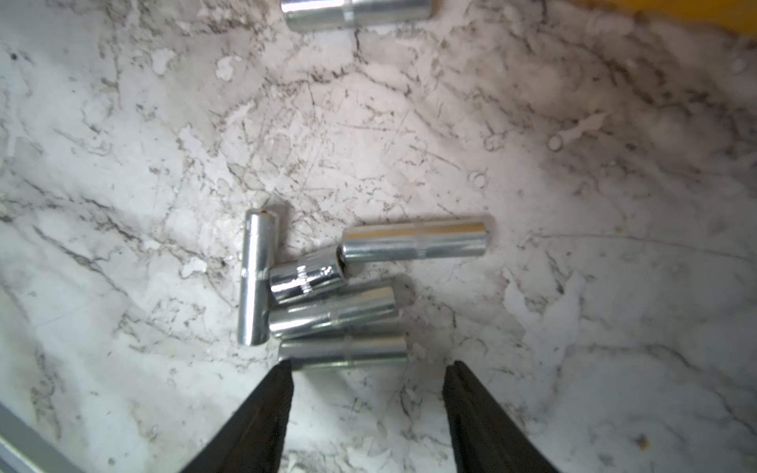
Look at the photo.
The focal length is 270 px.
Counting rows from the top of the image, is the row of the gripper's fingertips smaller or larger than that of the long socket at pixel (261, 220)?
Larger.
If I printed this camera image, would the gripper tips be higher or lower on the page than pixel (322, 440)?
Higher.
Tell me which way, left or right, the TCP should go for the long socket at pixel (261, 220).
Left.
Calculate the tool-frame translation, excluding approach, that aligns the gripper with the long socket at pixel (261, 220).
3.9 centimetres to the left, then 4.9 centimetres up.
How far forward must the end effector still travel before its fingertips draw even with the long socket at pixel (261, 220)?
2.2 centimetres.
